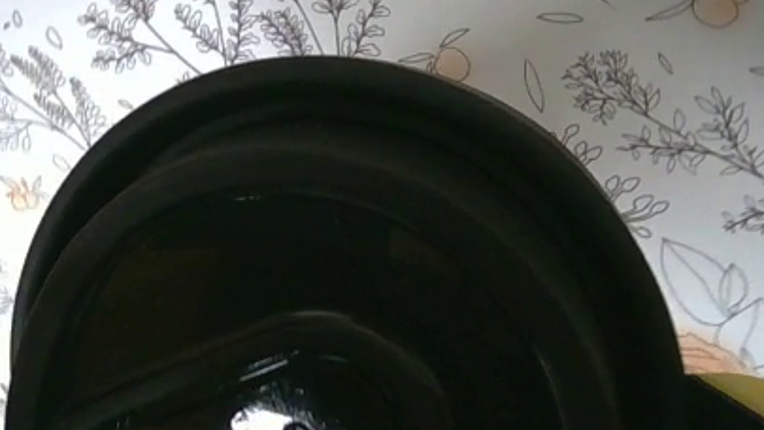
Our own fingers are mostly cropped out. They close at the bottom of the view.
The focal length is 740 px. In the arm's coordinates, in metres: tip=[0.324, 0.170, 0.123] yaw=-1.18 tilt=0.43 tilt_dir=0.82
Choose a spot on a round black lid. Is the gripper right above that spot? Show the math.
Round black lid: at (336, 323)
Spot straight below the gripper: (312, 413)
Offset right in the picture ≈ 0.003 m
Offset up in the picture ≈ 0.013 m
Picture right, in the arm's axes = (cos(yaw), sin(yaw)) = (cos(-1.18), sin(-1.18)) = (0.381, -0.925)
Picture up, in the arm's axes = (-sin(yaw), cos(yaw)) = (0.925, 0.381)
Move = offset right * picture right + offset up * picture up = 0.003 * (0.381, -0.925) + 0.013 * (0.925, 0.381) = (0.013, 0.002) m
Target = tip + move = (0.324, 0.170) + (0.013, 0.002) = (0.337, 0.172) m
Length of the move = sqrt(0.013^2 + 0.002^2) = 0.013 m
Lined up (within 0.02 m)? 0.013 < 0.02, so yes
